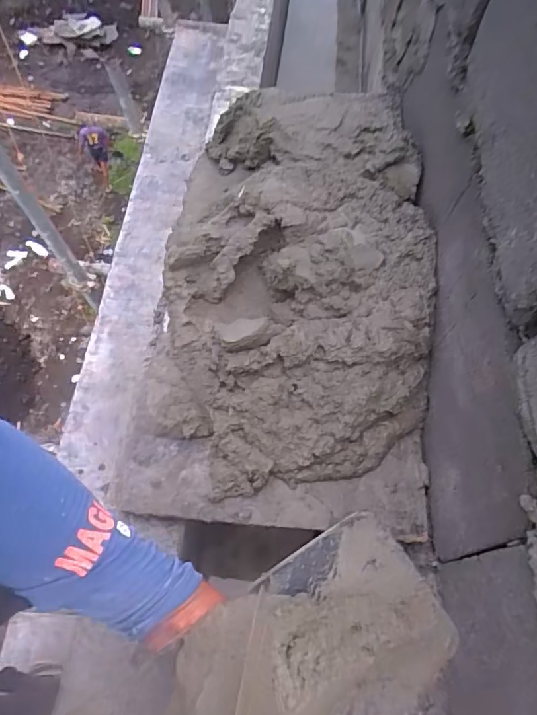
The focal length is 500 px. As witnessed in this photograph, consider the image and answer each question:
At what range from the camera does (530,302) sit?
41.7 centimetres

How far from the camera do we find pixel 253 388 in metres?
0.573

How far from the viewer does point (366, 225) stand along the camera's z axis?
654 mm

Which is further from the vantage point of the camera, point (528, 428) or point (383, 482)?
point (383, 482)

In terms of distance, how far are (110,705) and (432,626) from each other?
0.255 metres

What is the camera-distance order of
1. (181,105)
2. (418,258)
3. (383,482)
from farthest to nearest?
1. (181,105)
2. (418,258)
3. (383,482)

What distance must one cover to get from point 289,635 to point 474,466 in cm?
24.5

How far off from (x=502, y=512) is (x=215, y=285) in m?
0.429

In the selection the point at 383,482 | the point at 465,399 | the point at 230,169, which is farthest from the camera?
the point at 230,169

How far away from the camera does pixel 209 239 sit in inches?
26.38

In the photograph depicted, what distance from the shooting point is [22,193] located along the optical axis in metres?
1.368

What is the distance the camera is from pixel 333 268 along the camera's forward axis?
0.605 m

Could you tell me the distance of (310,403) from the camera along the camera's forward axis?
0.562m

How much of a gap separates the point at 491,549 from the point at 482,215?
1.087ft

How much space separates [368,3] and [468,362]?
1356 millimetres

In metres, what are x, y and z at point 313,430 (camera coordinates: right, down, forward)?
(0.050, 0.081, 0.559)

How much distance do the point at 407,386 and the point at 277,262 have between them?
0.731ft

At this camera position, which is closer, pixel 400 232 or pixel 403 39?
pixel 400 232

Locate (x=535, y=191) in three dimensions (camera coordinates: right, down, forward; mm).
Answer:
(220, -137, 413)

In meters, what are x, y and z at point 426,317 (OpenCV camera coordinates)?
(0.187, -0.047, 0.592)

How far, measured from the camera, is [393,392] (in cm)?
57.0

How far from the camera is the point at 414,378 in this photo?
585mm

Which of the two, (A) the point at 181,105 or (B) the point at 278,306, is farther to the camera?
(A) the point at 181,105
